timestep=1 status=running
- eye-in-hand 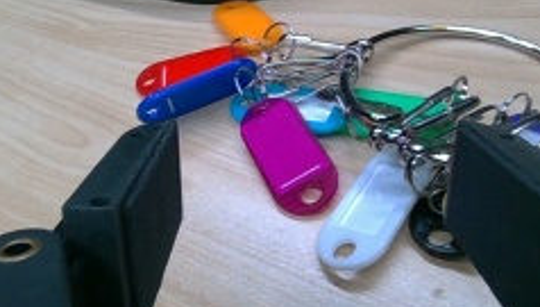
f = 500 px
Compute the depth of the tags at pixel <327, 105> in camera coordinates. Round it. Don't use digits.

seventeen centimetres

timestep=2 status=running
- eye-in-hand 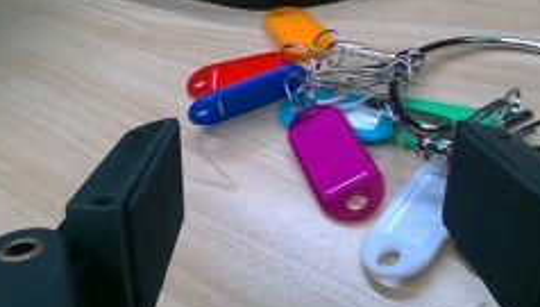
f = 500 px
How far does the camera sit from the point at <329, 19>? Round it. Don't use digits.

twenty-three centimetres

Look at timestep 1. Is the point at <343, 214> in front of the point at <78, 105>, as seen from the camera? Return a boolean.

true

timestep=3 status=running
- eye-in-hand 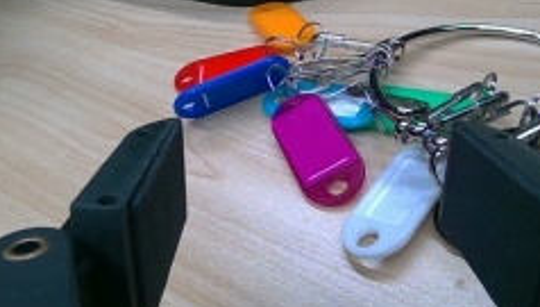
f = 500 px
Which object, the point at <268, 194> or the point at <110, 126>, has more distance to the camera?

the point at <110, 126>

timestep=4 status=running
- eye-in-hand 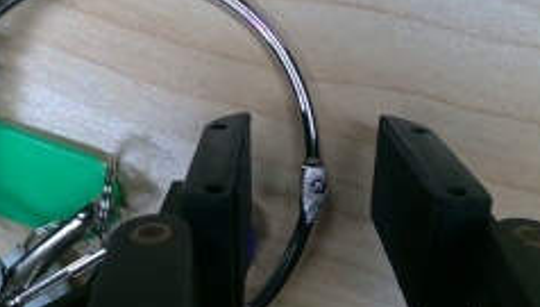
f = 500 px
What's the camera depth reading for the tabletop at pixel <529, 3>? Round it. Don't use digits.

ten centimetres

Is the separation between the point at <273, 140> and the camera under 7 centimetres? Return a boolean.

false

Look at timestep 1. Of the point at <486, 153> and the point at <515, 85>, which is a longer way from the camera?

the point at <515, 85>

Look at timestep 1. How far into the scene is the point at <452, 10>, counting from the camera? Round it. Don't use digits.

twenty-one centimetres

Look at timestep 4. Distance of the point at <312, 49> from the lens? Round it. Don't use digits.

eleven centimetres

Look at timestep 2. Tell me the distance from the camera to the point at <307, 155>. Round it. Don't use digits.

sixteen centimetres

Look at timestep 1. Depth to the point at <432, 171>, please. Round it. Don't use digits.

fourteen centimetres

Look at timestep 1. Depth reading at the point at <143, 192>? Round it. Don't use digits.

eight centimetres

